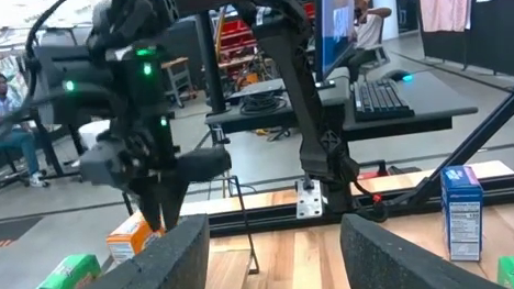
max dimension of the blue box at 461,189: 137 mm
3D dist the green box at 78,269 to the blue box at 461,189: 504 mm
